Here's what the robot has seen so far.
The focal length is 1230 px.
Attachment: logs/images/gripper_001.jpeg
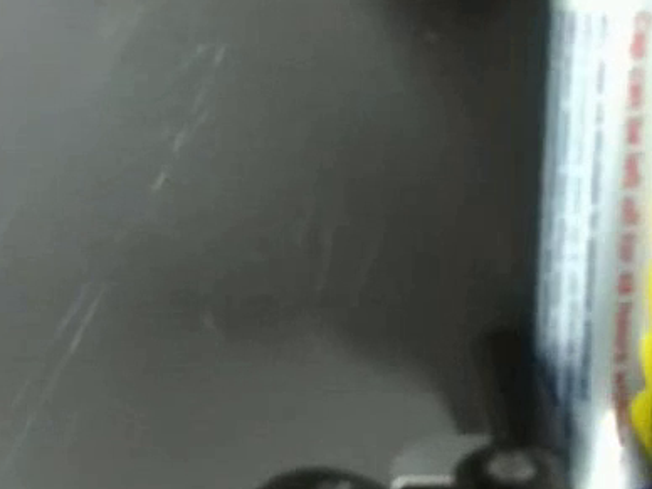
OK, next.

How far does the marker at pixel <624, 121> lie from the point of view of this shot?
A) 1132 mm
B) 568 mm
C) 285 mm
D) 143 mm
D
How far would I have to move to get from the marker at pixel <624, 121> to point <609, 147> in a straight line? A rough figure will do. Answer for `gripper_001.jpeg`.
3 mm.
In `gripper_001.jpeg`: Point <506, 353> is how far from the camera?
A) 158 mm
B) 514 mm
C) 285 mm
A
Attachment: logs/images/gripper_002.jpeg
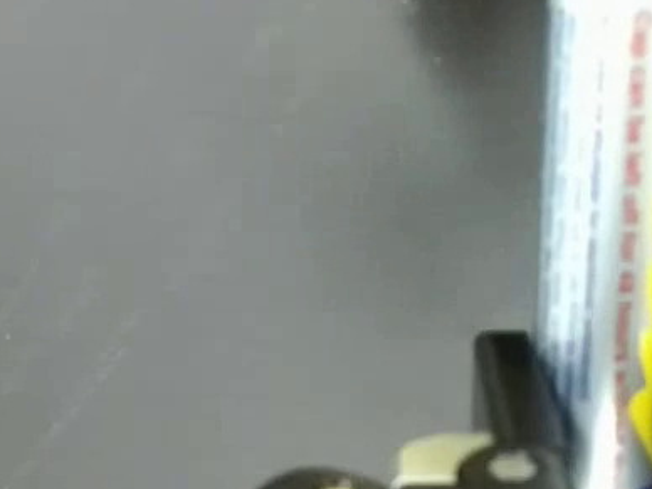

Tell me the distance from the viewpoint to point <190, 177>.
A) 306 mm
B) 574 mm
A
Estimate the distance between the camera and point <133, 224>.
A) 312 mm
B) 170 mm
A
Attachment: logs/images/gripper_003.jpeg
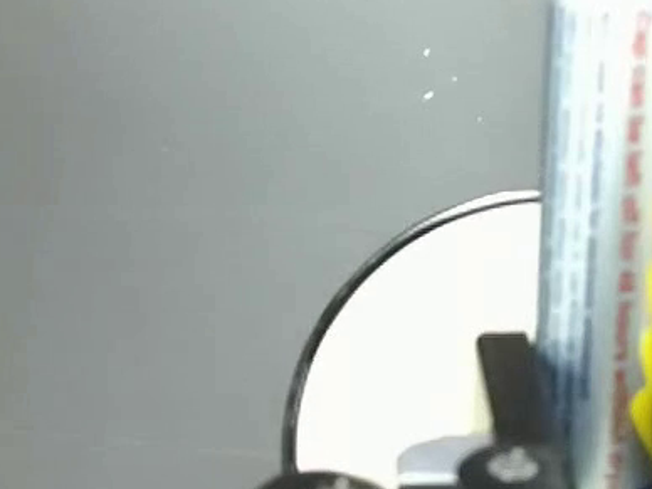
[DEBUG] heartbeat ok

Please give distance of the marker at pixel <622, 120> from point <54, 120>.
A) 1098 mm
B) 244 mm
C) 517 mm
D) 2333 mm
B
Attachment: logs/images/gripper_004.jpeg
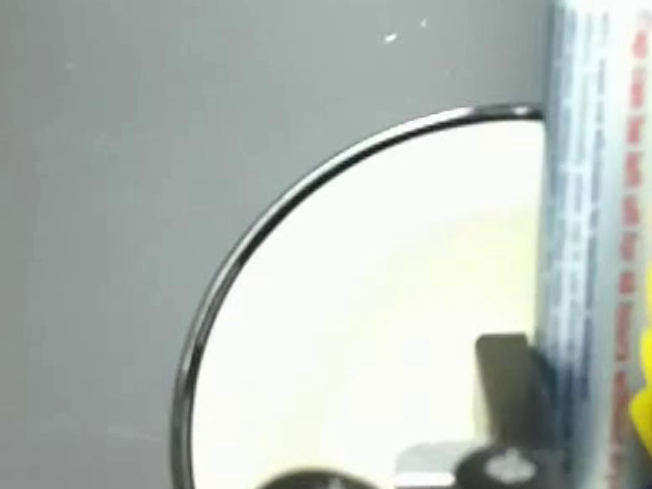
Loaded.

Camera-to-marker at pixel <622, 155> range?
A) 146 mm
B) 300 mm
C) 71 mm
A
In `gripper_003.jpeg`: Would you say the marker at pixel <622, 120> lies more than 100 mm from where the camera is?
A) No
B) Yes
B
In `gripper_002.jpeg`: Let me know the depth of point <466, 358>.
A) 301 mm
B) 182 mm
A
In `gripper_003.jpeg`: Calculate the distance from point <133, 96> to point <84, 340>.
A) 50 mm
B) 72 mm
B
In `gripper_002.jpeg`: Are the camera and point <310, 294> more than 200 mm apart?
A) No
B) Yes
B
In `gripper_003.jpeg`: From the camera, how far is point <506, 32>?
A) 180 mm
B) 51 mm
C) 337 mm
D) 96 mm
C
